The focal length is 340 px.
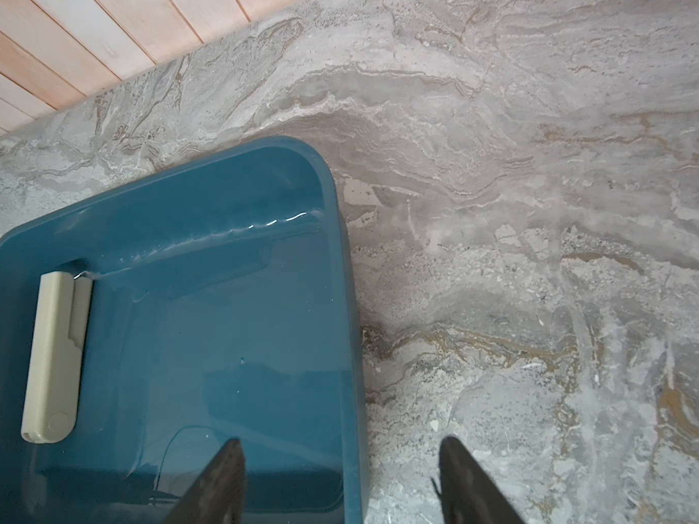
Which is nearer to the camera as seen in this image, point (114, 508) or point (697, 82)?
point (697, 82)

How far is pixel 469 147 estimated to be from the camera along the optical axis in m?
0.244

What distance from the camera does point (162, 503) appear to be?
25.9 cm

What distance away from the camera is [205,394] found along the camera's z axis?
26.9 centimetres

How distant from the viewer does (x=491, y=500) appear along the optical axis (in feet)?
0.232

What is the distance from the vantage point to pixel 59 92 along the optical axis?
458mm

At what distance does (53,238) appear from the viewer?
0.305 meters

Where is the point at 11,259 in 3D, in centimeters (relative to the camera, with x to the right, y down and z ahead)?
(-31.0, -0.2, 30.9)

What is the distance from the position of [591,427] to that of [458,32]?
0.267 meters

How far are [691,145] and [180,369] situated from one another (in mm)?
375

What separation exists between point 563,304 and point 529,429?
0.070 metres

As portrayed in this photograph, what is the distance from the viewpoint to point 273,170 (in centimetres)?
24.1

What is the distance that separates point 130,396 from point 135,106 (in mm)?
319

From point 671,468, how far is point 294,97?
0.350 meters

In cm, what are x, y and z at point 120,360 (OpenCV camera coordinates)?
(-20.8, 8.3, 30.7)

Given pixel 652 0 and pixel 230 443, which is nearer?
pixel 230 443

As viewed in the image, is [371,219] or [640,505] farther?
[371,219]

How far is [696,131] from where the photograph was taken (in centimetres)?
19.9

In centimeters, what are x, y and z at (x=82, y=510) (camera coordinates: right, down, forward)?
(-21.7, 18.8, 27.3)

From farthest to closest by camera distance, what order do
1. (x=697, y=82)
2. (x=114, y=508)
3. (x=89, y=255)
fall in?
(x=89, y=255) → (x=114, y=508) → (x=697, y=82)

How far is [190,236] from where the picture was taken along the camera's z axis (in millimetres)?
306

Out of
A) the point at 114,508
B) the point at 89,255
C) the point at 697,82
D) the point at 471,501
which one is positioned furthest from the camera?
the point at 89,255

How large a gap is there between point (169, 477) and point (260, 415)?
92 mm
